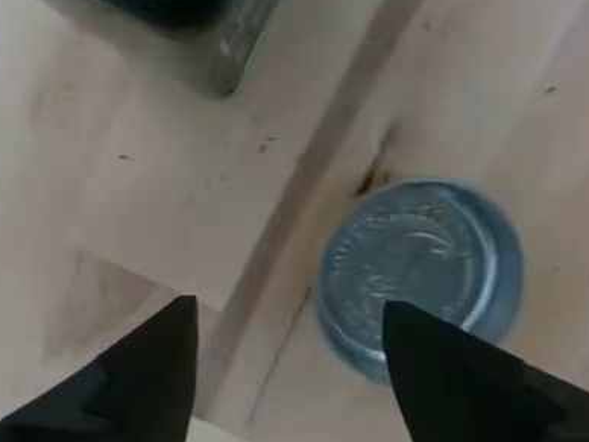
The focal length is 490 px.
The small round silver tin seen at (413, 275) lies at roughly 13 centimeters from the camera.
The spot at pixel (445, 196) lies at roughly 13 centimeters from the camera.
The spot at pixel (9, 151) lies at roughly 12 centimeters from the camera.
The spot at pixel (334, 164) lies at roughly 13 centimeters from the camera.
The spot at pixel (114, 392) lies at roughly 6 centimeters from the camera.
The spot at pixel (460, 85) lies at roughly 13 centimeters from the camera.
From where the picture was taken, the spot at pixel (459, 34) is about 13 centimeters away.
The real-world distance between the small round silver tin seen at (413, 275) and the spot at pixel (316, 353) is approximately 3 centimeters.
